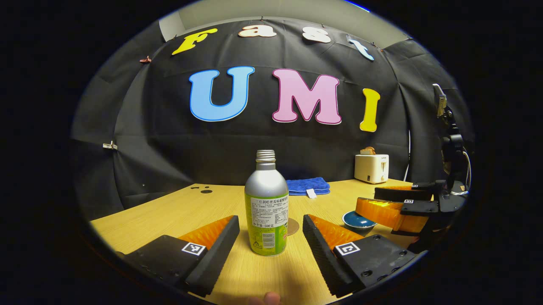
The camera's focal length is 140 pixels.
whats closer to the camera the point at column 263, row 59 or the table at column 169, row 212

table at column 169, row 212

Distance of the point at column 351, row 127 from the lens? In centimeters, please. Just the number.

63.0

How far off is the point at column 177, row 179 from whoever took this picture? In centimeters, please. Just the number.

56.1

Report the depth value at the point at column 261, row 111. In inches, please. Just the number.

21.5

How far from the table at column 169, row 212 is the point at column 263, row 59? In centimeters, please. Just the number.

77.1

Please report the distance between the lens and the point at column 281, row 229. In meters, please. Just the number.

0.169

